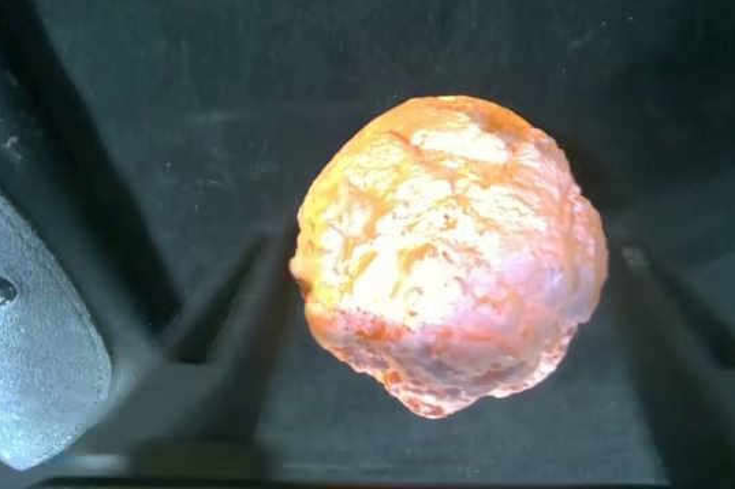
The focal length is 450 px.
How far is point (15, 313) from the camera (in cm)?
12.2
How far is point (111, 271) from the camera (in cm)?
14.1
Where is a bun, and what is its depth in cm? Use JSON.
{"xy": [447, 250], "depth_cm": 8.6}
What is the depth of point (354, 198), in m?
0.097
